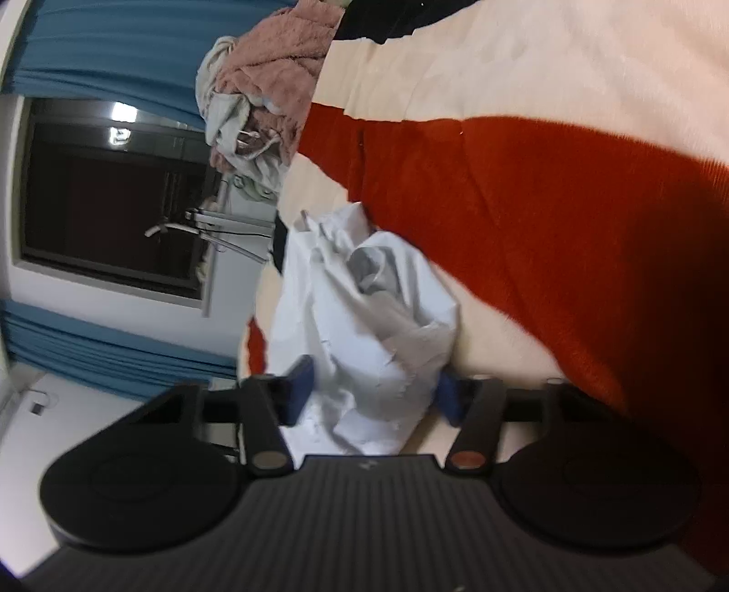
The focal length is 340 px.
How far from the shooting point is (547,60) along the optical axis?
0.372ft

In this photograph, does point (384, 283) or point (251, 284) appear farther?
point (251, 284)

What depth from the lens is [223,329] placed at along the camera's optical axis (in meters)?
1.83

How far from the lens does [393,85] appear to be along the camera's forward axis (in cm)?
28.8

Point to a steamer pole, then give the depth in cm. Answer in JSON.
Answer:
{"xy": [237, 220], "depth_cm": 133.2}

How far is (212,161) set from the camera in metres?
1.22

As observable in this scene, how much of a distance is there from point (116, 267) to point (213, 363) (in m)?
0.82

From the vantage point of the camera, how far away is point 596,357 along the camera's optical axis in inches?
3.28

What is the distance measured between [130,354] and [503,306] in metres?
2.12

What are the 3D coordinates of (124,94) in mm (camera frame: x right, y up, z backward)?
(-1160, 881, -1085)

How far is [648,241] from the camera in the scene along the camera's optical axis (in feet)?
0.23

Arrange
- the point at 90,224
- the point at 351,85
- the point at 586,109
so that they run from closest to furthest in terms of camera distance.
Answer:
the point at 586,109 < the point at 351,85 < the point at 90,224

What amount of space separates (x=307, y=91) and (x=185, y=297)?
140.0cm

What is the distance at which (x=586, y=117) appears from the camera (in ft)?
0.30

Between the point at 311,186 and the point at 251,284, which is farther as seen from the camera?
the point at 251,284

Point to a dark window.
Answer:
[104, 205]

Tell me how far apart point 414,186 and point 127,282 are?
2.02 m

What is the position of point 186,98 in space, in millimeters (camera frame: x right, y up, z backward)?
(-852, 851, -1223)

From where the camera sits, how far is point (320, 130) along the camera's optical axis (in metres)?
0.46
